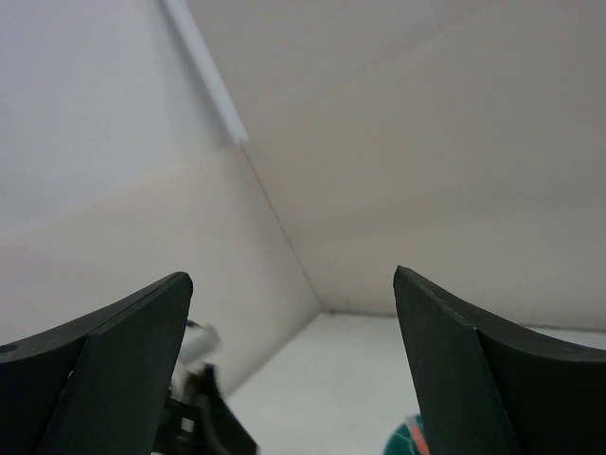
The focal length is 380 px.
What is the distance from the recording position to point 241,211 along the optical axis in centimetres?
104.5

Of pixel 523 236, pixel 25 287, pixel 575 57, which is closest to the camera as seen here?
pixel 575 57

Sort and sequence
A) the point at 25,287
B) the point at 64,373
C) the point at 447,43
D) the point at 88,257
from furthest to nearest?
1. the point at 88,257
2. the point at 25,287
3. the point at 447,43
4. the point at 64,373

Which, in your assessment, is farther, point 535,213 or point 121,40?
point 121,40

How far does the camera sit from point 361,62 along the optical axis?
28.31 inches

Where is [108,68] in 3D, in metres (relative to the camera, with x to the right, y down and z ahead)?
(-0.467, -0.383, 0.879)

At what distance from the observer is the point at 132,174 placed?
877 mm

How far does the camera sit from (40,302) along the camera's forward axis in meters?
0.727

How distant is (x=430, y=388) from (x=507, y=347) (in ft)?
0.142

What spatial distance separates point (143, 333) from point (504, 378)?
91mm

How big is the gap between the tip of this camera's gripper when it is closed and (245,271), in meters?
0.893

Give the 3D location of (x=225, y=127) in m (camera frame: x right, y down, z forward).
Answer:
(-0.224, -0.290, 1.058)

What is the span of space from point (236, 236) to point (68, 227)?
394 mm

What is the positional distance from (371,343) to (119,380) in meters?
0.824

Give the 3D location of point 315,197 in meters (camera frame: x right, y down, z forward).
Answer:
(0.028, -0.084, 0.970)

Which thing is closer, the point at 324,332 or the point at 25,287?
the point at 25,287

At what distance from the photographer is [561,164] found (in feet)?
1.863

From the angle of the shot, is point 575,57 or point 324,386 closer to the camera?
point 575,57

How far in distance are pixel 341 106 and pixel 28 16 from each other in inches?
27.34

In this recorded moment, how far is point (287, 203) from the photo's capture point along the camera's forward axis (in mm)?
1055

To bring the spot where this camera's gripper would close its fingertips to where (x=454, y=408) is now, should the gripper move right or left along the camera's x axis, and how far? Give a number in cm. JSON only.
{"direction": "right", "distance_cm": 4.1}

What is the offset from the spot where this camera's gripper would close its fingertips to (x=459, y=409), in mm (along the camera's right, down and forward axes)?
(41, 22, -63)

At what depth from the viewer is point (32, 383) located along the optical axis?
0.064m

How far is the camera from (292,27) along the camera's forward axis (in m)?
0.792

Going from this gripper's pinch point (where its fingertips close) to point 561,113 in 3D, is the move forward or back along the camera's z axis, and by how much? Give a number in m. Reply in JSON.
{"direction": "forward", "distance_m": 0.392}

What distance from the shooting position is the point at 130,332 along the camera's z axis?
0.322 feet

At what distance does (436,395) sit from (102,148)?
923 millimetres
